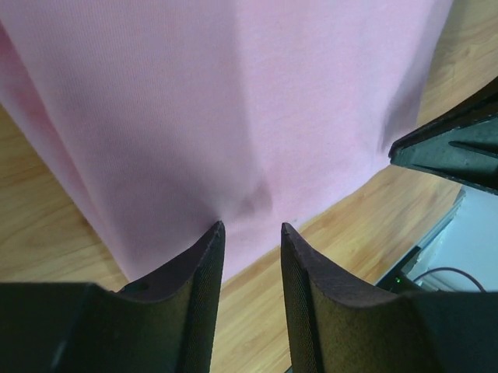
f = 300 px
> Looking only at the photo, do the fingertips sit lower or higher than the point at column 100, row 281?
Higher
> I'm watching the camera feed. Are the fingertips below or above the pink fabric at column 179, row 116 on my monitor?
Below
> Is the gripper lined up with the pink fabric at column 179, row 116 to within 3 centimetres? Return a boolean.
False
